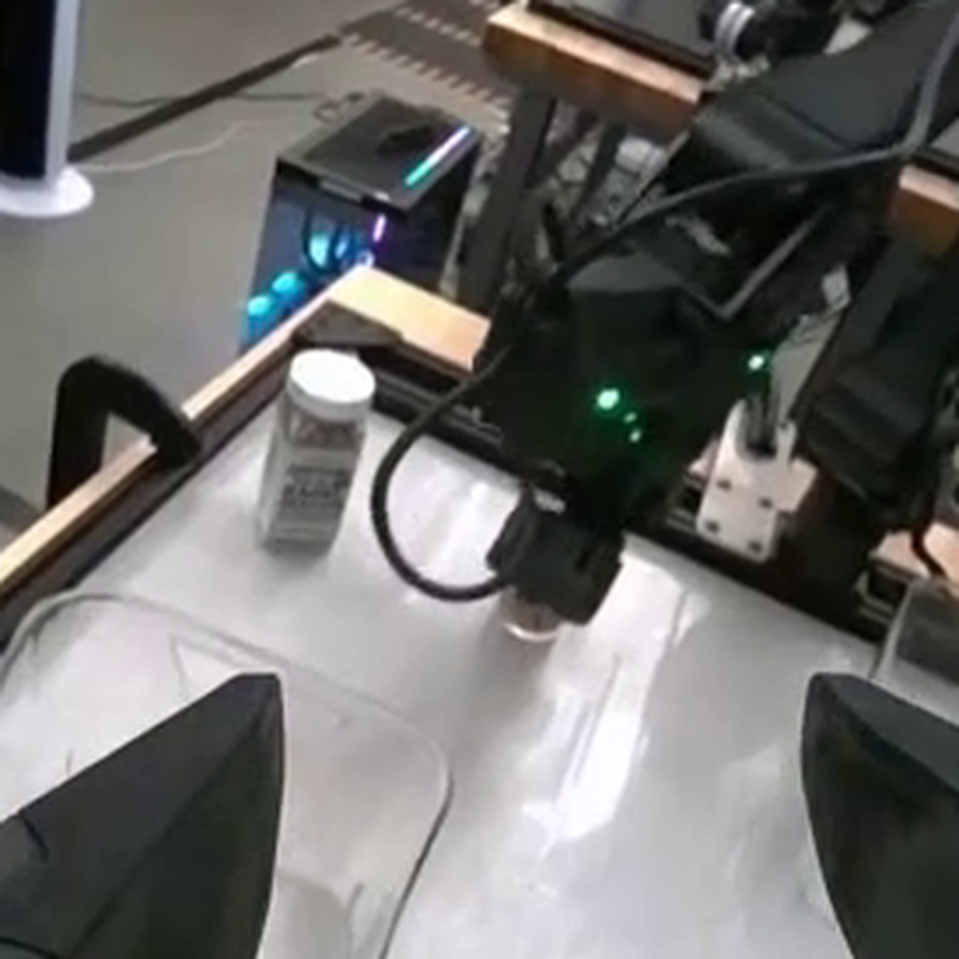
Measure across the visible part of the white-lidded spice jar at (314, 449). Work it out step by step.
Real span ≈ 11.3 cm
Opposite edges: (293, 546), (336, 351)
Span in pixels = √((336 - 293)² + (546 - 351)²) = 200 px
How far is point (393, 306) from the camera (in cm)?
86.5
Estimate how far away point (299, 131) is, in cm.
338.1
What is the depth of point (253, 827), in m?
0.09
